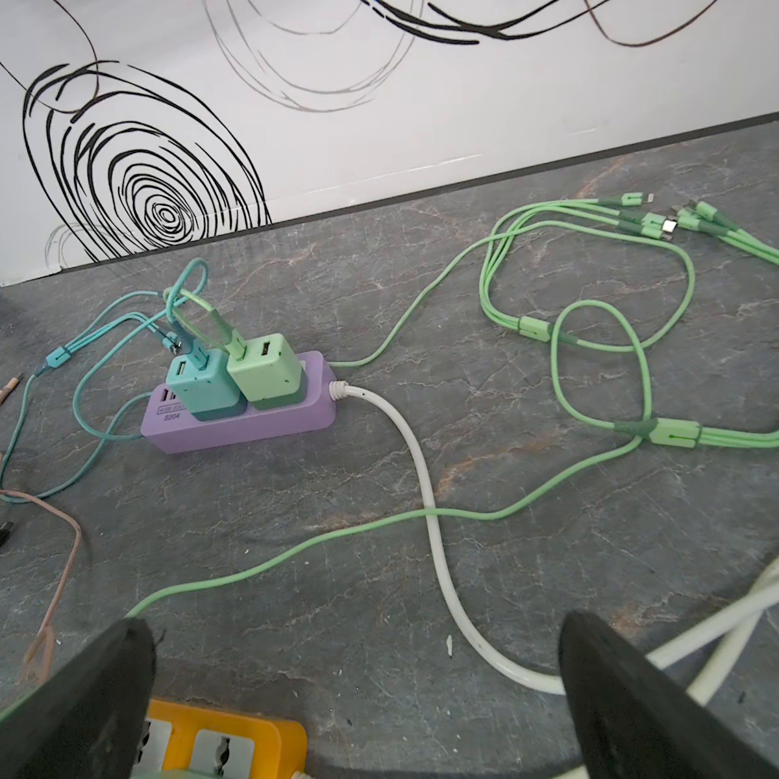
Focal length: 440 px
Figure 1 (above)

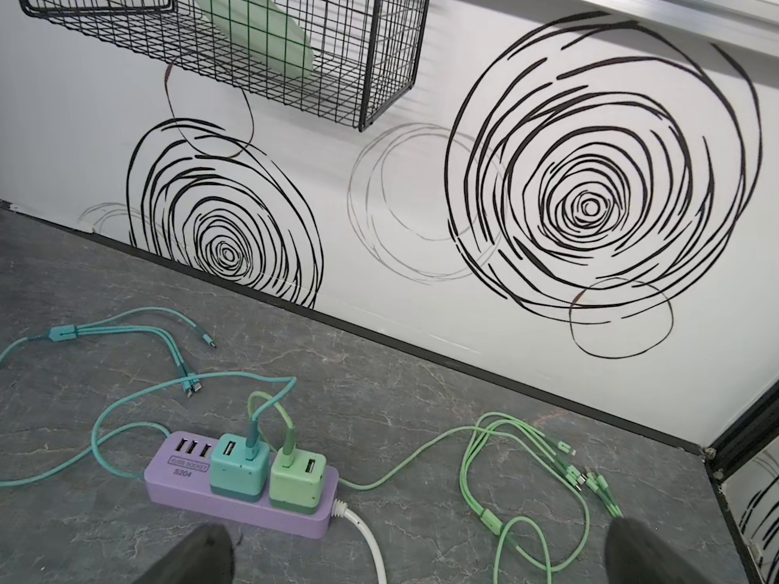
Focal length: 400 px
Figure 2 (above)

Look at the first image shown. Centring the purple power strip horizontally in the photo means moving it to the right.
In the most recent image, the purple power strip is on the left.
